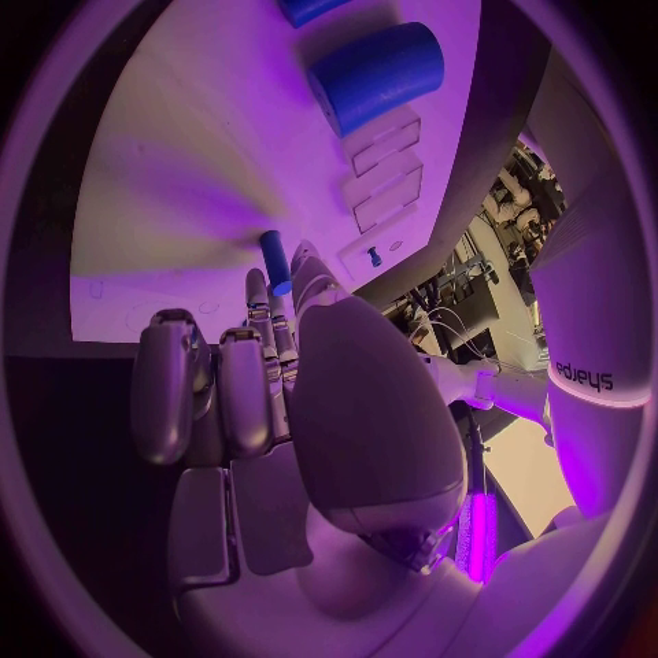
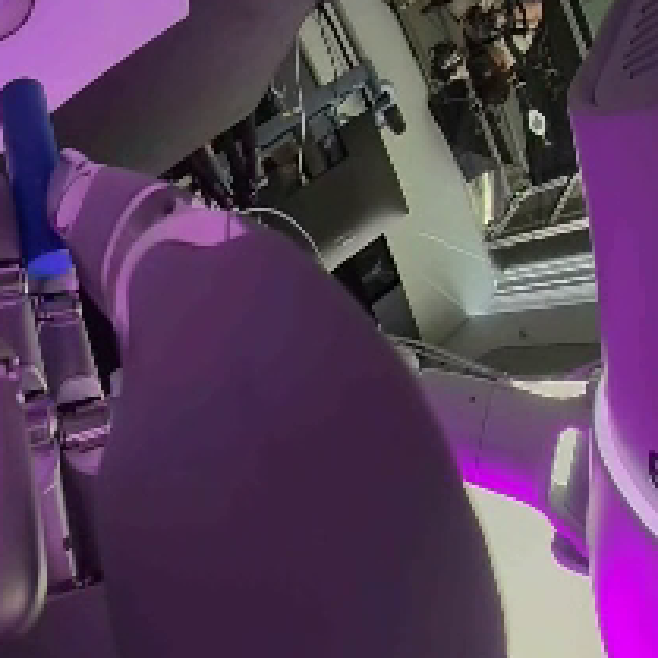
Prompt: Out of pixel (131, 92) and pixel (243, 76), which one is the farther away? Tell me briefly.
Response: Pixel (243, 76) is further.

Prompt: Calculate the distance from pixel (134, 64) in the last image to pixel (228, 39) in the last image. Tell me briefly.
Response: Roughly 0.098 metres.

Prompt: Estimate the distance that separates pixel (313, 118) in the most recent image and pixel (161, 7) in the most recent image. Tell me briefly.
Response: 1.303 metres or so.

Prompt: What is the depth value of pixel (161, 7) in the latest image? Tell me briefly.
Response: 0.180 metres, roughly.

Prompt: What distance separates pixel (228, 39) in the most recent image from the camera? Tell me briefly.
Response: Estimated at 0.293 metres.

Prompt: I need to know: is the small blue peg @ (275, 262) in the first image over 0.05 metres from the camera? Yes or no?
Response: Yes.

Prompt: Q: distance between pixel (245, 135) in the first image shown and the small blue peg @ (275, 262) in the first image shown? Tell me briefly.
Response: Close to 0.068 metres.

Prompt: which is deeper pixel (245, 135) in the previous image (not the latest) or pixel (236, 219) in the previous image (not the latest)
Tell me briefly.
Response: Pixel (236, 219) in the previous image (not the latest), it's more distant.

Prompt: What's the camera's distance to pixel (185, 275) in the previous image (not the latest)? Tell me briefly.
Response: Pixel (185, 275) in the previous image (not the latest) sits about 0.126 metres away.

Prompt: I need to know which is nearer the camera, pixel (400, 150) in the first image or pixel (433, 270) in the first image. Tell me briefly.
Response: Pixel (400, 150) in the first image is nearer the lens.

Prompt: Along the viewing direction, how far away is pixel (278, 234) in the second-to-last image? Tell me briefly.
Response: 0.129 metres or so.

